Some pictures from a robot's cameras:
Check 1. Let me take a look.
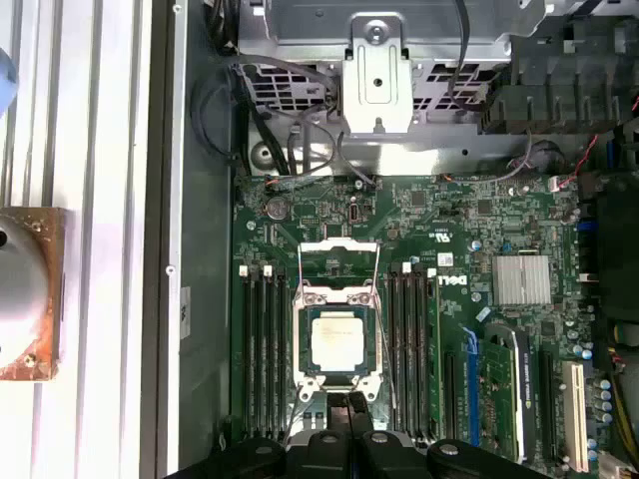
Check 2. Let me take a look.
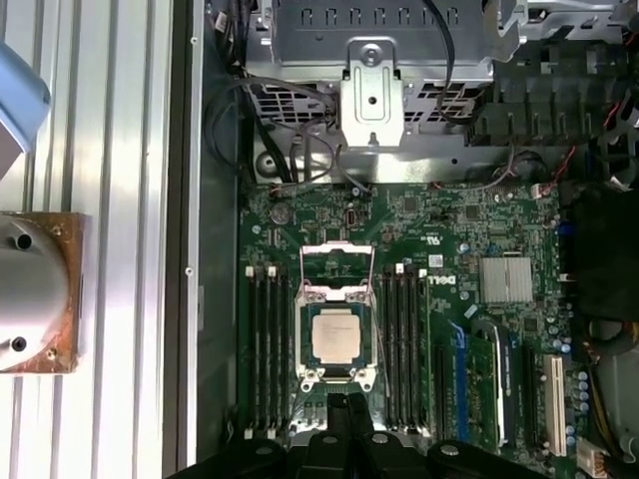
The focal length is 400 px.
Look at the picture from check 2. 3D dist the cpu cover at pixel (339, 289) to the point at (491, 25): 24.1cm.
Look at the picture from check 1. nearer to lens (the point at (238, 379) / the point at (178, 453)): The point at (178, 453).
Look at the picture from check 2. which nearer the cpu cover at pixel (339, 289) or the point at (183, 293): The point at (183, 293).
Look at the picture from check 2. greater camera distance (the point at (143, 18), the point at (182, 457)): The point at (143, 18).
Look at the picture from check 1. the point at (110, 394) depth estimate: 36.7cm.
